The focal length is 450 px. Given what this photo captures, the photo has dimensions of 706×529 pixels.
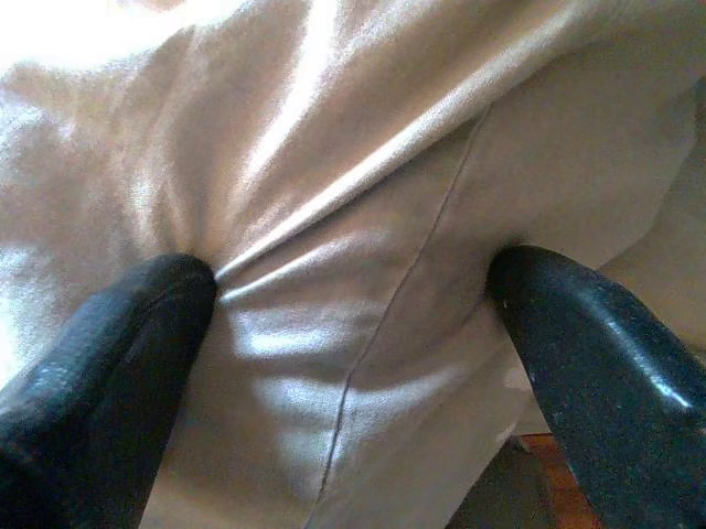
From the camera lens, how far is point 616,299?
0.224 feet

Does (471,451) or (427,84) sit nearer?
(427,84)

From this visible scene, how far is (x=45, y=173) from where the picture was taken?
0.299ft

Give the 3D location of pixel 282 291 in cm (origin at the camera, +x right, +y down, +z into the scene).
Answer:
(-1.4, 0.7, 9.2)

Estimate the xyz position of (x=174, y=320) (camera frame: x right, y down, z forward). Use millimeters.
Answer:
(-33, 11, 81)

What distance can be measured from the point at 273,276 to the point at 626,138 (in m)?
0.08

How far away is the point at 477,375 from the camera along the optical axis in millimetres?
107

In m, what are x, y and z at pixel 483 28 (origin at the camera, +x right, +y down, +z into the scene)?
(0.022, -0.039, 0.074)

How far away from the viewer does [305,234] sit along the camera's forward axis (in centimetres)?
8.9

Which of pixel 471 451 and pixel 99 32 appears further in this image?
pixel 471 451

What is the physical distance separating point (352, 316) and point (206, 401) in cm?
3.7

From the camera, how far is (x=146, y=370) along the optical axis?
0.07 metres

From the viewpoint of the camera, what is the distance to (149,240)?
0.09 meters

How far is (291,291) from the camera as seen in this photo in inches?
3.59

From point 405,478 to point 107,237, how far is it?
8.8 cm

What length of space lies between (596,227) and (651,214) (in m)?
0.02

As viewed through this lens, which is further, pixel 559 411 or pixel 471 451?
pixel 471 451

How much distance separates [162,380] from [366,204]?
1.92 inches

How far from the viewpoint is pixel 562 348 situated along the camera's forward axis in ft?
0.25

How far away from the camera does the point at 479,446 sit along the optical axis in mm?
118

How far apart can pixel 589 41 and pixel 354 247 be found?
0.181ft
